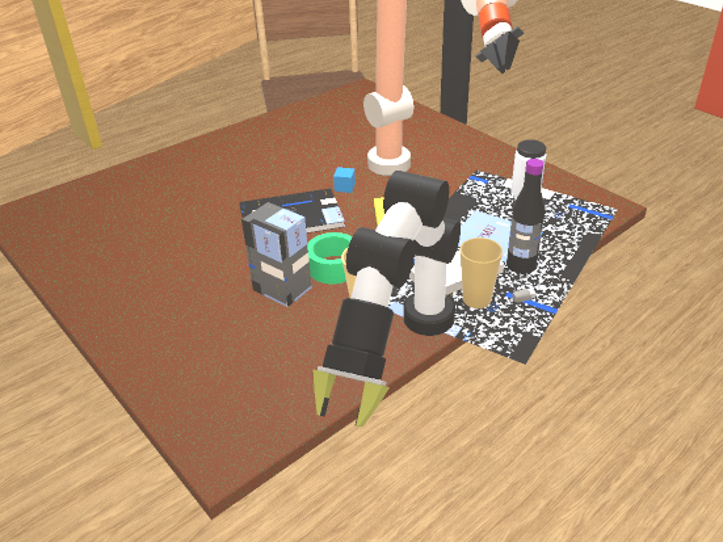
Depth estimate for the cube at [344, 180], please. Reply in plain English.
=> The distance between the lens and the cube at [344, 180] is 157 centimeters.
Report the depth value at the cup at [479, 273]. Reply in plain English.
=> The distance between the lens and the cup at [479, 273] is 120 centimeters.
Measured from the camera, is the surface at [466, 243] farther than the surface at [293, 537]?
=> No
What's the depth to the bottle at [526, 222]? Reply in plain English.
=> By my estimate, the bottle at [526, 222] is 126 centimeters from the camera.
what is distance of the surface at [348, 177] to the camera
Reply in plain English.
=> The depth at the surface at [348, 177] is 156 centimeters.
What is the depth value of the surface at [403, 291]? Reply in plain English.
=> From where the picture was taken, the surface at [403, 291] is about 130 centimeters away.
